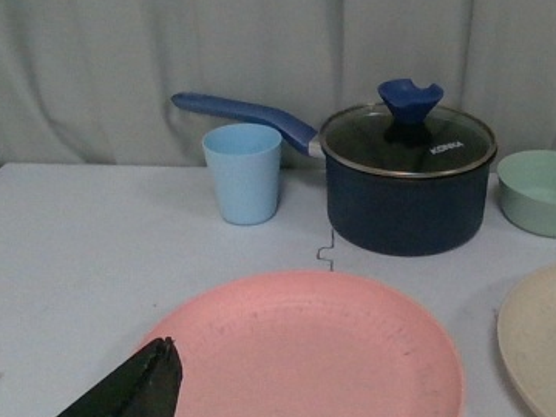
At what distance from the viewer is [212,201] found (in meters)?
0.672

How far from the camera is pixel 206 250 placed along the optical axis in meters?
0.594

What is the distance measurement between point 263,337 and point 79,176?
36.0 cm

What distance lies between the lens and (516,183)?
642 mm

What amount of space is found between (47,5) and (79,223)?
0.216 meters

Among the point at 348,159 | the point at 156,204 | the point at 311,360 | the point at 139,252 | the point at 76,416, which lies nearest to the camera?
the point at 76,416

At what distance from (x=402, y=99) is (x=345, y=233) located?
0.138 metres

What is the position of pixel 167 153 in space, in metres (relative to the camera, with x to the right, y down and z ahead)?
(-0.124, -0.063, 0.730)

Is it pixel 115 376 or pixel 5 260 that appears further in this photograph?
pixel 5 260

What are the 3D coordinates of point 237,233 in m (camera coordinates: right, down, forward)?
(-0.039, 0.025, 0.617)

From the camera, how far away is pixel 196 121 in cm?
69.4

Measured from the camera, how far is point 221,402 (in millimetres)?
425

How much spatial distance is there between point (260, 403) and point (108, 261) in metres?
0.235

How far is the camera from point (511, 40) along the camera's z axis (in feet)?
1.934

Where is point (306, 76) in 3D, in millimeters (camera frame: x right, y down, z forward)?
(31, -137, 643)

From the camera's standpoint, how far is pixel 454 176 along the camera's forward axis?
1.698 ft

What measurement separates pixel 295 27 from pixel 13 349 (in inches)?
14.99

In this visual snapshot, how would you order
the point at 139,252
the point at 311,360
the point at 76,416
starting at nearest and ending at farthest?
the point at 76,416, the point at 311,360, the point at 139,252

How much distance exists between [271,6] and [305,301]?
296 mm

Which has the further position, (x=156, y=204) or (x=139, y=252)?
(x=156, y=204)

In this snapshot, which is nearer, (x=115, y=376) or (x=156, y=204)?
(x=115, y=376)

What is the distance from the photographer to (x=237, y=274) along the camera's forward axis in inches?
22.09

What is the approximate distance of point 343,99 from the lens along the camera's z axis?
0.652 metres
